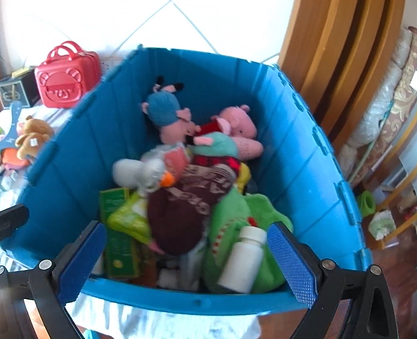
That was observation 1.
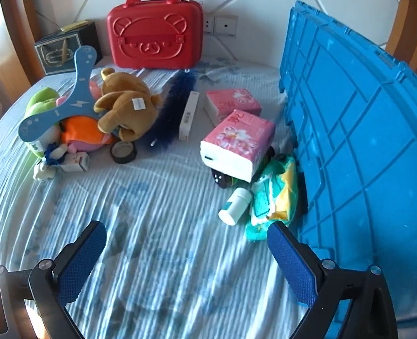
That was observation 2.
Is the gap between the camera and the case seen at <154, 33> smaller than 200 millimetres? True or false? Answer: False.
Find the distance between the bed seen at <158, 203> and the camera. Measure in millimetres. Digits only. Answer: 322
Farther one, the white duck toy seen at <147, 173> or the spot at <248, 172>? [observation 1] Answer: spot at <248, 172>
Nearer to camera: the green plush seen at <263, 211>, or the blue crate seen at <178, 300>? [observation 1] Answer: blue crate
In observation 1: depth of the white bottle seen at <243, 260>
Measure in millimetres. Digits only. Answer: 253
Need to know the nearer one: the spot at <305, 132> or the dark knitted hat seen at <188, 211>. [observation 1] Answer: dark knitted hat seen at <188, 211>
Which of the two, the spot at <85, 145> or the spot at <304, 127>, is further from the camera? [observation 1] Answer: spot at <304, 127>
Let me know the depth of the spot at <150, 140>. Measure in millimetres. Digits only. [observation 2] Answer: 362
